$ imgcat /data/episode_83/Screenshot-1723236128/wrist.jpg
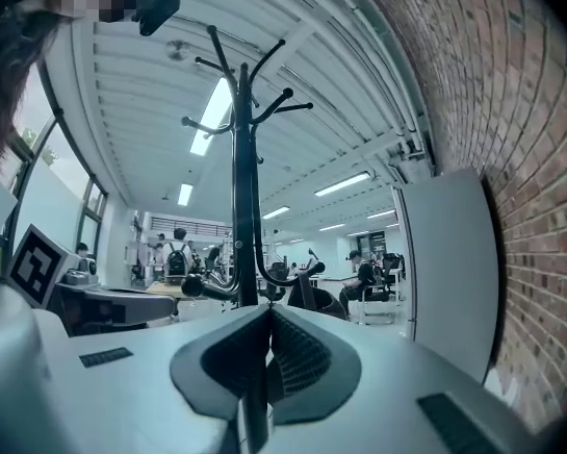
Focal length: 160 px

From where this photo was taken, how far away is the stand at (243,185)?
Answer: 0.9 feet
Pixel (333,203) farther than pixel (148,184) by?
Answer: 5.0 feet
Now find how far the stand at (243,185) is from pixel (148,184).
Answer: 13.9 feet
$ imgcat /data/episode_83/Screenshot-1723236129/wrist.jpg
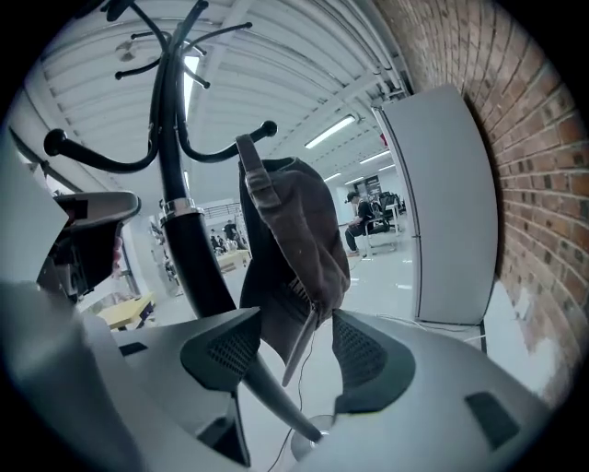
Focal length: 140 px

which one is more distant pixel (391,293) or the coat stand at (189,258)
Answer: pixel (391,293)
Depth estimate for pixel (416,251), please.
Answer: 2.3 feet
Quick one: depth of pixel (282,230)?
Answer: 0.4 feet
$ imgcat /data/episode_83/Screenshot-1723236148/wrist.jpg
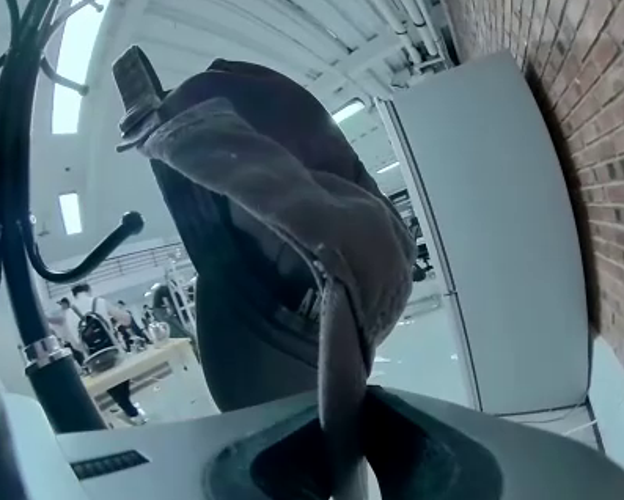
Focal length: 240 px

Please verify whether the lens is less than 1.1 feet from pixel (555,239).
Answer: no
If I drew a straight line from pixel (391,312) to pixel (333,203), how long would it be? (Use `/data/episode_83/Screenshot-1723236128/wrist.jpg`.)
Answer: 10.2 feet
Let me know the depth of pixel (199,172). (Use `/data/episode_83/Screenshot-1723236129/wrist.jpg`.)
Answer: 9.1 feet
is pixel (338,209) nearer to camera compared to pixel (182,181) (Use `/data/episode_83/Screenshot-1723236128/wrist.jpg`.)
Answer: no
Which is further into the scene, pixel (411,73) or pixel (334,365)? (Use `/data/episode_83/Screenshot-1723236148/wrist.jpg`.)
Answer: pixel (411,73)
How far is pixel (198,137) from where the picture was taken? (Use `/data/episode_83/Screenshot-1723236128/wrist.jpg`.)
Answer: 5.4 feet
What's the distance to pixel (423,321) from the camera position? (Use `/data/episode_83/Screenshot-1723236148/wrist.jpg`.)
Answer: 7.7 feet
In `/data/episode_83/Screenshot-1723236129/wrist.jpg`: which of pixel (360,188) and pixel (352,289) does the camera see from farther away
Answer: pixel (360,188)
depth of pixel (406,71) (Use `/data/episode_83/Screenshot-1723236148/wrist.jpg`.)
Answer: 8.2 feet
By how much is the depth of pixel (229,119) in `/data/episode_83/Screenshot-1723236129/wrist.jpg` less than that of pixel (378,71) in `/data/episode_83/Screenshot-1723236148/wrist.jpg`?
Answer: 2.4 feet
